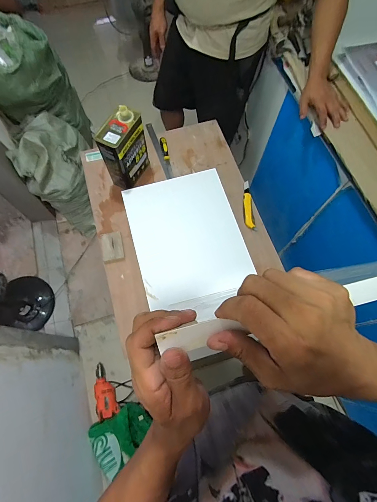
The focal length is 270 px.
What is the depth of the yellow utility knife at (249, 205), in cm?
104.3
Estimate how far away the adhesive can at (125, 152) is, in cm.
99.6
